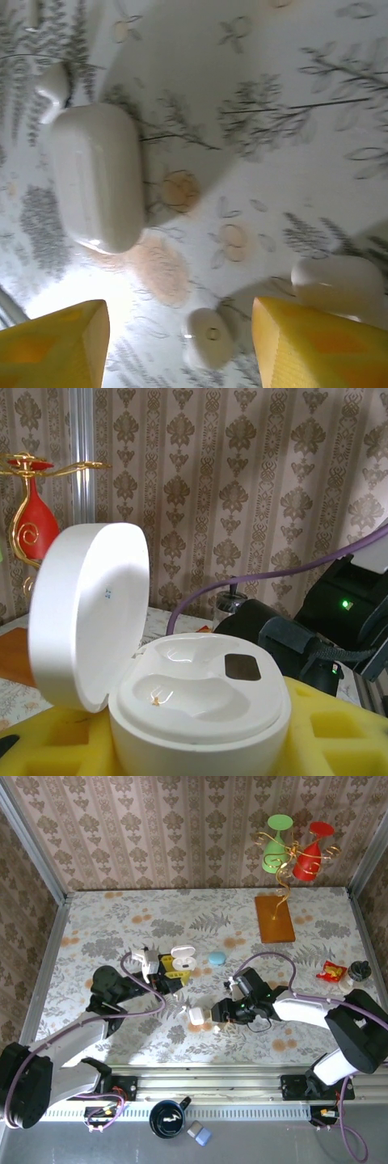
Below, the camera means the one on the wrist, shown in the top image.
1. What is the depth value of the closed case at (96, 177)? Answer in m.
It's roughly 0.114 m from the lens.
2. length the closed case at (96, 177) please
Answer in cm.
It comes to about 5.7 cm.
